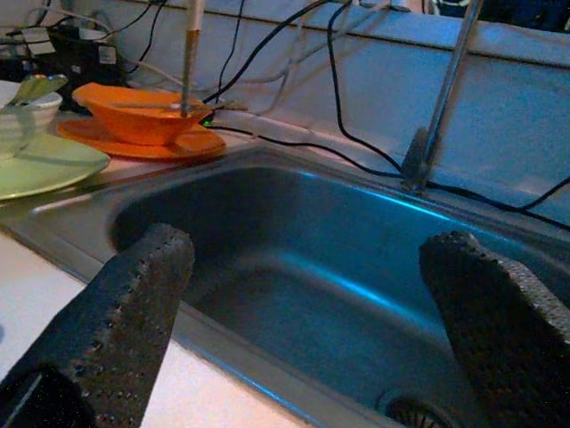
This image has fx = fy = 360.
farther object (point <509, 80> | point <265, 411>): point <509, 80>
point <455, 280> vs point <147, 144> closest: point <455, 280>
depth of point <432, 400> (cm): 40.3
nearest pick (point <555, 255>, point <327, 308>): point <555, 255>
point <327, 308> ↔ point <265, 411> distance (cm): 34.5
